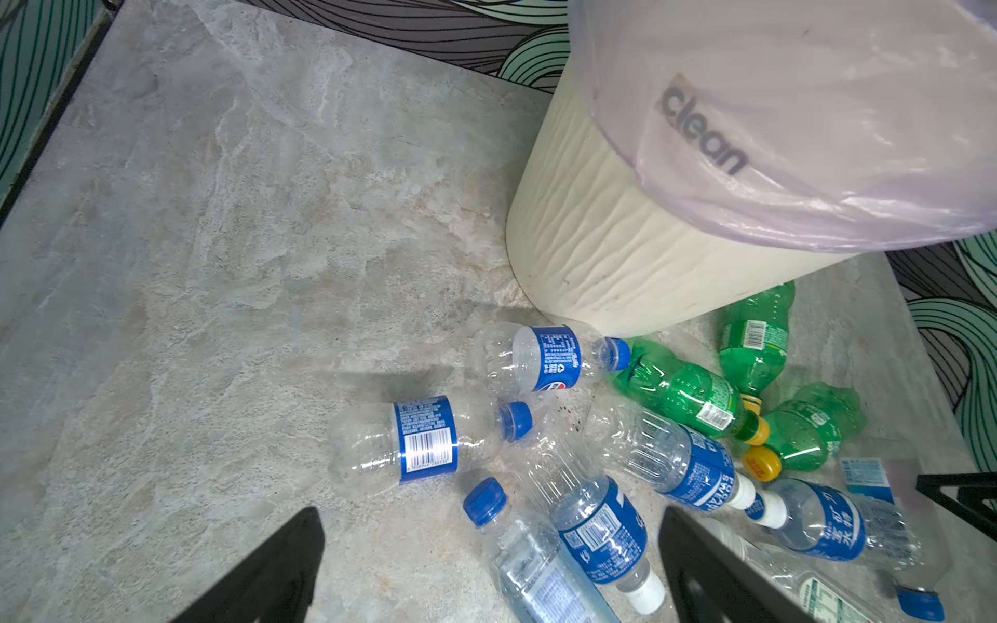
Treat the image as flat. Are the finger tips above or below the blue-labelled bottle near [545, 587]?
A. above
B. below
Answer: A
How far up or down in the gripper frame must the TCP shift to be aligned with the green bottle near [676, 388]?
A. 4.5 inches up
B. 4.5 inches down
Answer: B
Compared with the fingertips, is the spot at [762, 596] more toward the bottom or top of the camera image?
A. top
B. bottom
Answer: B
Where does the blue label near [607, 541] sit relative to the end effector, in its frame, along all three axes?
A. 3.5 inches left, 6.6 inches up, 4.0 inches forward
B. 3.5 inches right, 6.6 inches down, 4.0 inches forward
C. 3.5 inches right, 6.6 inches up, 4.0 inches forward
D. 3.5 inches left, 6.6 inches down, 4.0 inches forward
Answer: B
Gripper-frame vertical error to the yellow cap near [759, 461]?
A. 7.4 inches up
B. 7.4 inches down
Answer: B
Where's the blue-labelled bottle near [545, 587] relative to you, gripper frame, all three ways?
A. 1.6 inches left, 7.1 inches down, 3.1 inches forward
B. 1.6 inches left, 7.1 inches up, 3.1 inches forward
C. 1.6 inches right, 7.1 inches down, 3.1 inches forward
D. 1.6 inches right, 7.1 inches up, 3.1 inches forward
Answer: C
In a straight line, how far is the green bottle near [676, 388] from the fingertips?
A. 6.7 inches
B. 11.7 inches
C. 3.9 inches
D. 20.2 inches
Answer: B
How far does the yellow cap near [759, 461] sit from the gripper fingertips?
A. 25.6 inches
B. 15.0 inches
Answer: B
